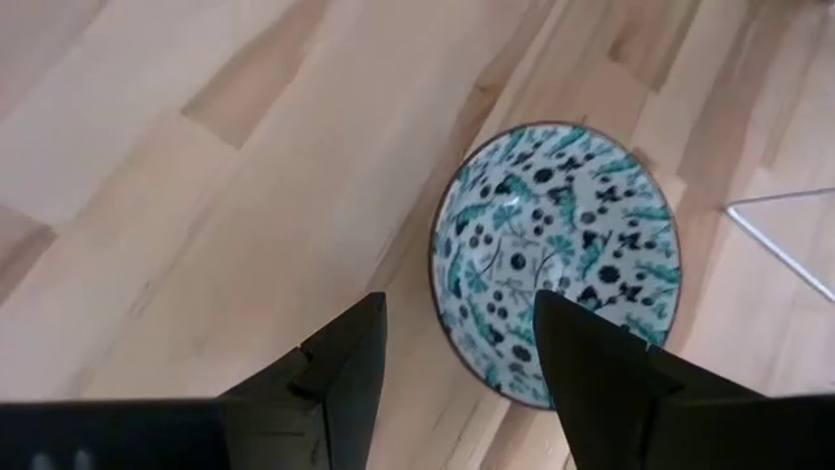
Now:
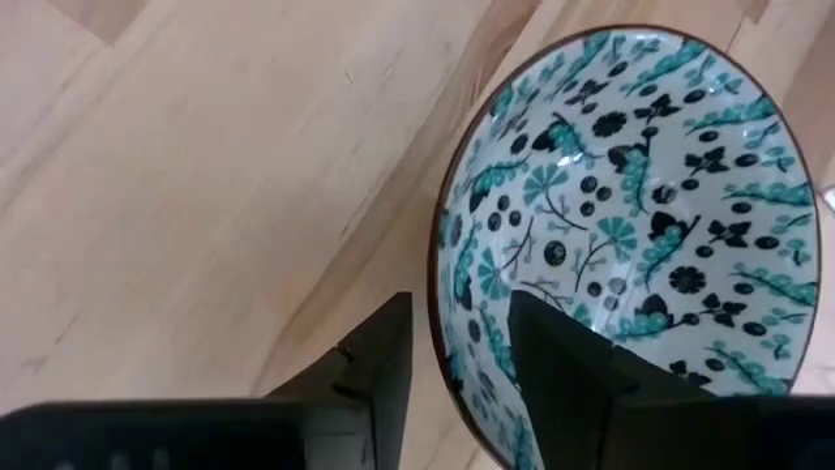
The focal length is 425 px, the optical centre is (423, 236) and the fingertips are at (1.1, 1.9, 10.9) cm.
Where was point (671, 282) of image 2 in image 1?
[599, 277]
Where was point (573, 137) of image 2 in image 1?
[522, 184]
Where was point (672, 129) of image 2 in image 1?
[583, 176]
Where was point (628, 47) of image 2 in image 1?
[539, 134]
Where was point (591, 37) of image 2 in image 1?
[514, 132]
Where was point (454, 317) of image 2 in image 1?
[449, 305]
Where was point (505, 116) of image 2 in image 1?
[469, 179]
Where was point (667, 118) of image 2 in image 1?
[577, 169]
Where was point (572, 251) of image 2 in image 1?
[530, 259]
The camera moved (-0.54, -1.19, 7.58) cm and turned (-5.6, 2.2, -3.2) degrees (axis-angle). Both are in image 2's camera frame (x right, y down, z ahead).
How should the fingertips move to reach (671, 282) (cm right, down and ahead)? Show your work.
Match in image 1: (599, 277)
Lens distortion: small
With the camera's turn undone = (599, 277) rotated by (5.6, -2.2, 3.2) degrees = (578, 244)
Disparity in x = 578 − 671 = -93 px
Pixels from centre = 578 − 423 = 155 px
Depth = (focal length × move right − pixels from centre × move ahead) ÷ disparity = (425 × (-0.54) − 155 × 7.58) ÷ (-93) = (-229.5 − 1174.9) ÷ (-93) = -1404.4 ÷ (-93) = 15.1 cm
Right of the camera = (x − centre x) × depth ÷ focal length = (671 − 423) × 15.1 ÷ 425 = 8.8 cm
Down from the camera = (y − centre y) × depth ÷ focal length = (282 − 236) × 15.1 ÷ 425 = 1.6 cm
From the fingertips = (right, down, depth) − fingertips = (8.8, 1.6, 15.1) − (1.1, 1.9, 10.9) = (7.7, -0.3, 4.2) cm
Between the fingers? no
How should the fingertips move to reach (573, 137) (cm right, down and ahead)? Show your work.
Match in image 1: (522, 184)
Lens distortion: small
With the camera's turn undone = (522, 184) rotated by (5.6, -2.2, 3.2) degrees = (510, 147)
Disparity in x = 510 − 573 = -63 px
Pixels from centre = 510 − 423 = 87 px
Depth = (focal length × move right − pixels from centre × move ahead) ÷ disparity = (425 × (-0.54) − 87 × 7.58) ÷ (-63) = (-229.5 − 659.46) ÷ (-63) = -888.96 ÷ (-63) = 14.1 cm
Right of the camera = (x − centre x) × depth ÷ focal length = (573 − 423) × 14.1 ÷ 425 = 5.0 cm
Down from the camera = (y − centre y) × depth ÷ focal length = (137 − 236) × 14.1 ÷ 425 = -3.3 cm
From the fingertips = (right, down, depth) − fingertips = (5.0, -3.3, 14.1) − (1.1, 1.9, 10.9) = (3.9, -5.2, 3.2) cm
Between the fingers? no
